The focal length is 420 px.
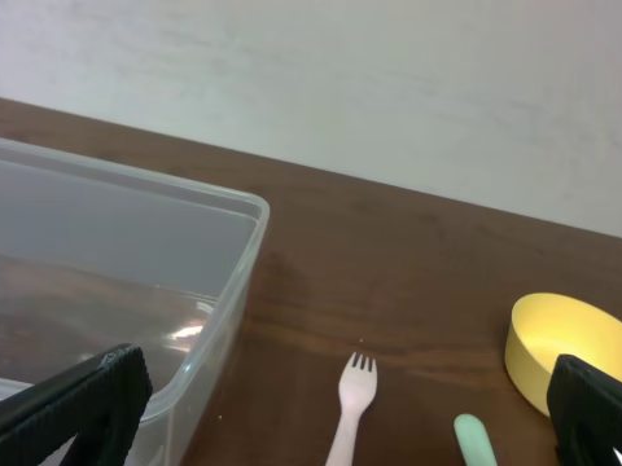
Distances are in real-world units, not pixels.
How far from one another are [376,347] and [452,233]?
23.4 centimetres

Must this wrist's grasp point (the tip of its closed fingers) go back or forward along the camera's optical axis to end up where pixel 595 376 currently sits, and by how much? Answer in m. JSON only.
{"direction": "back", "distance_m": 0.018}

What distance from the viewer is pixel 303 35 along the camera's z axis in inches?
20.49

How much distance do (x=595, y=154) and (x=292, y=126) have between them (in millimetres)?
411

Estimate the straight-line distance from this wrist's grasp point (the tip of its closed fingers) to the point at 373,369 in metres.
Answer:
0.229

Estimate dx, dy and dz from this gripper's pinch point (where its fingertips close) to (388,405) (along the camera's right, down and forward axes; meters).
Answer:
(0.047, 0.086, 0.194)

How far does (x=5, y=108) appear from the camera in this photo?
608 millimetres

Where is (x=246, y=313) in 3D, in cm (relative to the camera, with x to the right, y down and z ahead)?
(-5.1, 6.5, 34.5)

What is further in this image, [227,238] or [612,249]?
[612,249]

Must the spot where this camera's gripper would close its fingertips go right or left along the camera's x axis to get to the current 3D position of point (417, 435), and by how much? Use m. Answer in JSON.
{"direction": "right", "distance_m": 0.064}

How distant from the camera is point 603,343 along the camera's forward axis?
0.336 metres

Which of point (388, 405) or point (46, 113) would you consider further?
point (46, 113)

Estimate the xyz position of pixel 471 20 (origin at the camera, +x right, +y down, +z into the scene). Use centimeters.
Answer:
(19.0, -25.3, 48.1)

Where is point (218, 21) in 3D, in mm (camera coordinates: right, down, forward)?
(-114, -264, 530)

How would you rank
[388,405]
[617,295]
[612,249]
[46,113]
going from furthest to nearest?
[46,113] → [612,249] → [617,295] → [388,405]

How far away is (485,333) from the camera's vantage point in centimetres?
36.6

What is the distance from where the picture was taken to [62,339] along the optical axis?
0.296 m

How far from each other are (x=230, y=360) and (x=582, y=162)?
521 millimetres

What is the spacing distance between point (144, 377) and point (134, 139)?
0.554 metres

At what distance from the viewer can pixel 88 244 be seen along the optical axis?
1.094 ft

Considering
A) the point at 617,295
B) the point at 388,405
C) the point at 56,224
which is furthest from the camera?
the point at 617,295

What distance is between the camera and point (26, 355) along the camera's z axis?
0.281m

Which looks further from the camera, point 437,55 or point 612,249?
point 612,249

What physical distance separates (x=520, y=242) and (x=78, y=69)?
636 millimetres

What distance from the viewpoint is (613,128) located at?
51.4cm

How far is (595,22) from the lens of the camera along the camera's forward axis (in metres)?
0.461

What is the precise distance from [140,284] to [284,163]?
0.305m
